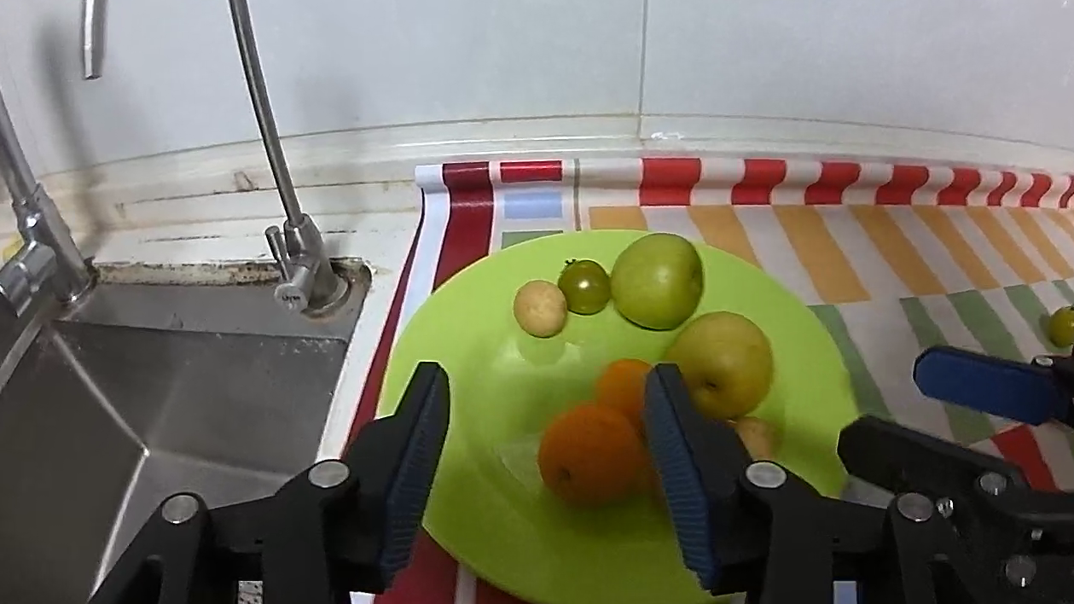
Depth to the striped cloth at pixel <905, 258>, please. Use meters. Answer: 0.32 meters
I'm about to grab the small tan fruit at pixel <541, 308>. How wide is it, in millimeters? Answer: 27 millimeters
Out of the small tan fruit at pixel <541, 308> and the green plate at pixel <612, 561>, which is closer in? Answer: the green plate
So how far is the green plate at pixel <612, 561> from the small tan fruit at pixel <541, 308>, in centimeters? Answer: 13 centimeters
